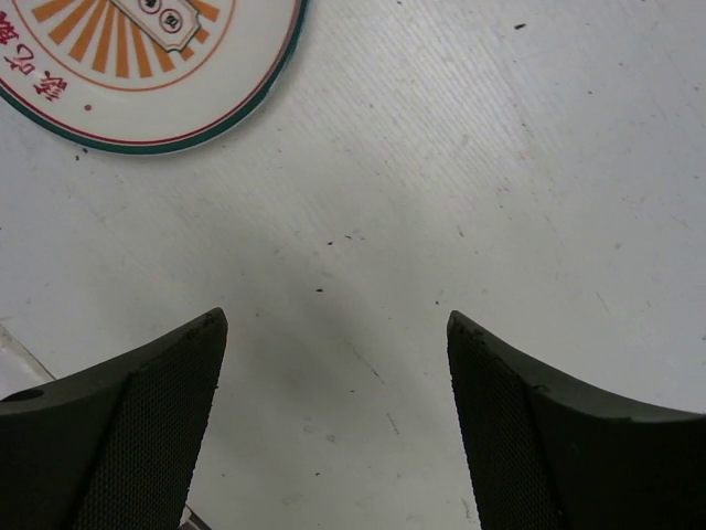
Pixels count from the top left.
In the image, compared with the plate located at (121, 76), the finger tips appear lower.
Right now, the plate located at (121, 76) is 6.9 inches from the gripper tips.
